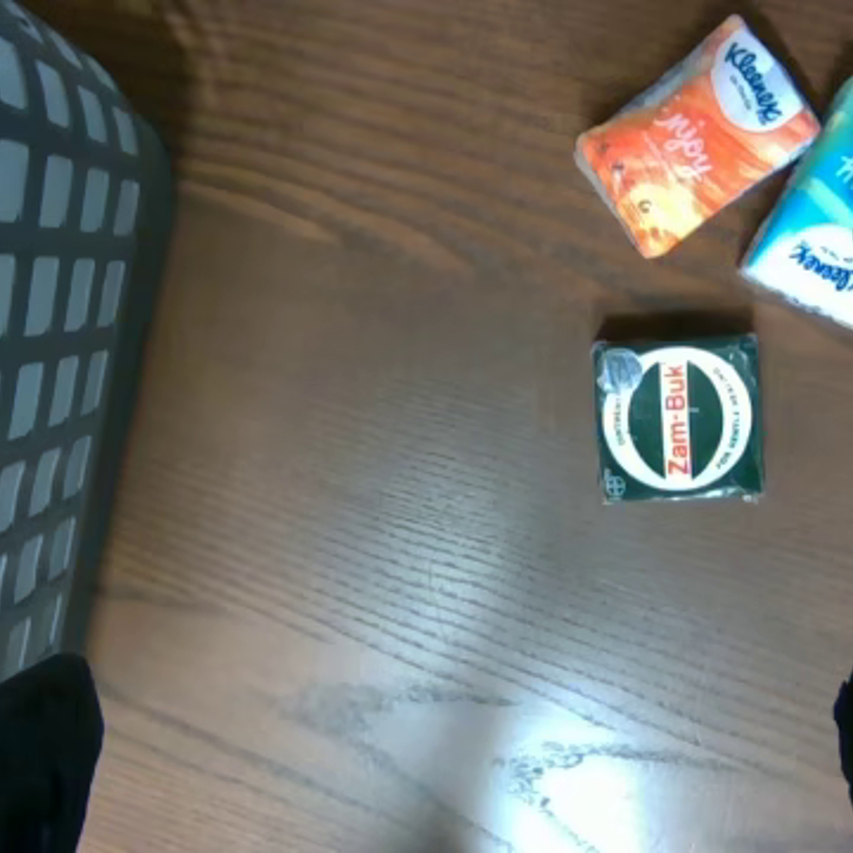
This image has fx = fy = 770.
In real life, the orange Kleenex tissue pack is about 0.075 metres long.
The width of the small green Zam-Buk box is 0.060 metres.
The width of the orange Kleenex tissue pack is 0.049 metres.
